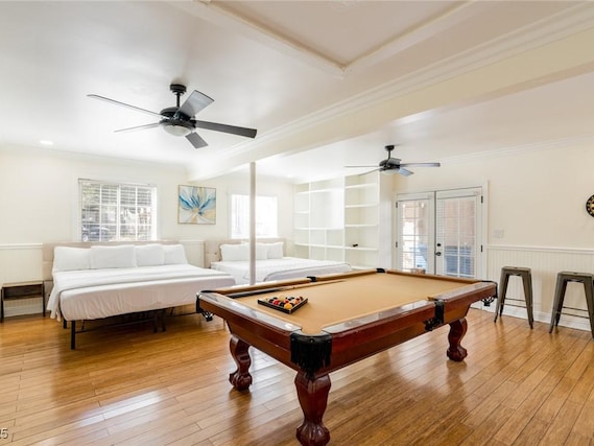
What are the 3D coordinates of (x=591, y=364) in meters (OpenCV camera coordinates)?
(2.79, 1.34, 3.13)

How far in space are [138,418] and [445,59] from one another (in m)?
3.26

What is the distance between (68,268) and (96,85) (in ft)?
10.4

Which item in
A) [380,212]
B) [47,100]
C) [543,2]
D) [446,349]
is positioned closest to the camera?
[543,2]

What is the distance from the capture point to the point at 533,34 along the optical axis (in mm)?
1946

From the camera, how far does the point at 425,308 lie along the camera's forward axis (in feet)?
7.07

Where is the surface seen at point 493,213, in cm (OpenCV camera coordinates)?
(305, -15, 507)

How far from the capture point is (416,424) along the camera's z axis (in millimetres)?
2110

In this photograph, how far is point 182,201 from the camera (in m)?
6.09

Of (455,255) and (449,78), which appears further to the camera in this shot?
(455,255)

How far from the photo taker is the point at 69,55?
2132mm

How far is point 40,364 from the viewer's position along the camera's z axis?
2854 mm

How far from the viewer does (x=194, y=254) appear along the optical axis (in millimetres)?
6247

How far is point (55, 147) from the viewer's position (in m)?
4.65

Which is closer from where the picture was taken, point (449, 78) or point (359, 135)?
point (449, 78)

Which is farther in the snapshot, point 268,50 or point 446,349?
point 446,349

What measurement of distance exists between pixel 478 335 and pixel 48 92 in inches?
204

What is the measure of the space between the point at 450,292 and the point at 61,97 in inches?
151

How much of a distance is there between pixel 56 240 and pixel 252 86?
431 cm

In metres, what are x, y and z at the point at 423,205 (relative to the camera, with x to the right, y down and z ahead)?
(2.30, -0.32, 5.89)

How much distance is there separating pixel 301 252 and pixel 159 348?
16.2 feet

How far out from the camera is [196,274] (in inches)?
168

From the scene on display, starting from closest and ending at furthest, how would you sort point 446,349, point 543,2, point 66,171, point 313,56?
1. point 543,2
2. point 313,56
3. point 446,349
4. point 66,171
